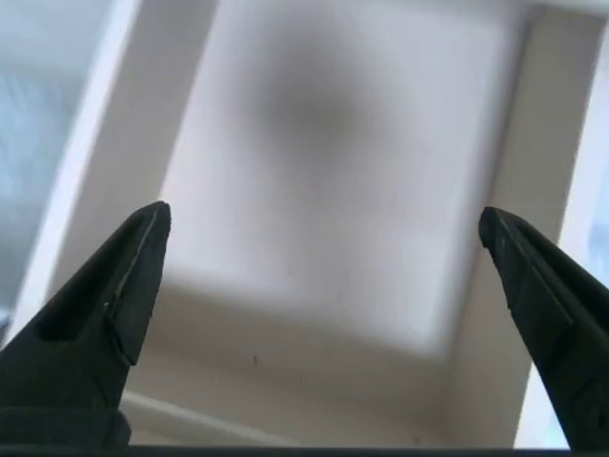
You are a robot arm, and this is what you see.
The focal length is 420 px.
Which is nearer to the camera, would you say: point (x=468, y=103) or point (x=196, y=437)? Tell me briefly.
Pretty sure it's point (x=196, y=437).
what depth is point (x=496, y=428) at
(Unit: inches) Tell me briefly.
Roughly 11.6in.
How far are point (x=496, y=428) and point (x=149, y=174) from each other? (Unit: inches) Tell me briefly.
About 13.9in, straight-line.
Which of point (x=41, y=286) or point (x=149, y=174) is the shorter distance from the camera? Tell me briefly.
point (x=41, y=286)
